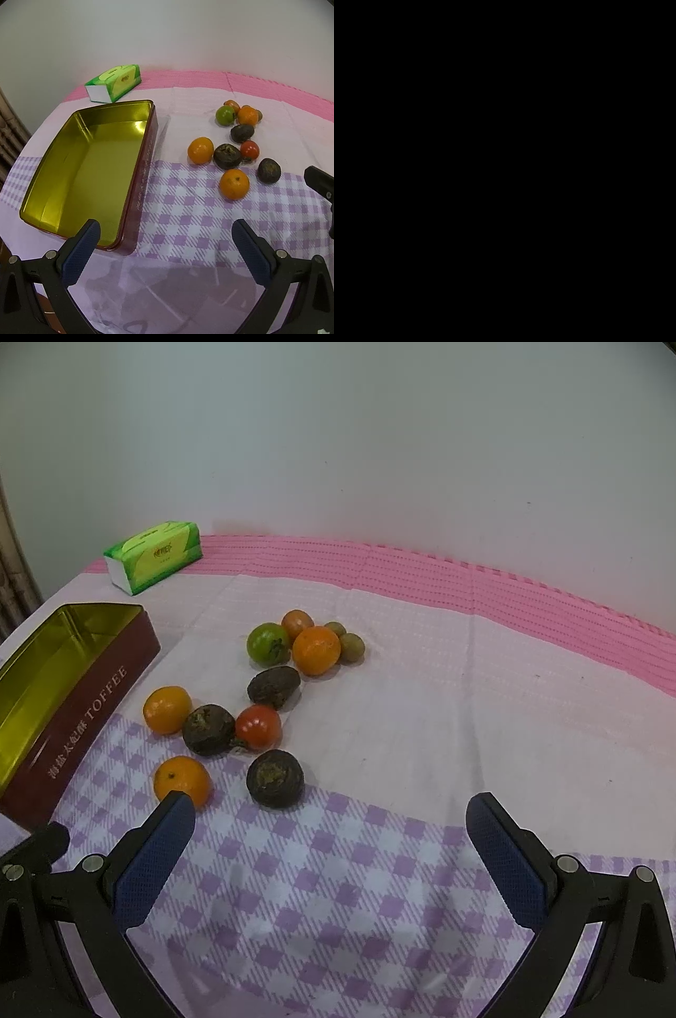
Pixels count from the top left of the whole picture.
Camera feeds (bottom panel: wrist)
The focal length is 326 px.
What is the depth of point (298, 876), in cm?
16.6
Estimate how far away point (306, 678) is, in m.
0.268
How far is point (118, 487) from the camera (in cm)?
46.5
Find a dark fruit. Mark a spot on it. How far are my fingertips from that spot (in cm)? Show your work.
Where the fingertips would meet: pixel (332, 789), depth ≈ 12.9 cm
Dark fruit: pixel (274, 777), depth ≈ 18.7 cm
Ahead = object depth − fingertip depth = 18.7 − 12.9 = 5.8 cm
Right of the fingertips ≈ -3.4 cm
Down from the fingertips ≈ 0.9 cm
Total distance = √(ahead² + right² + down²) = √(5.8² + (-3.4)² + 0.9²) = 6.8 cm
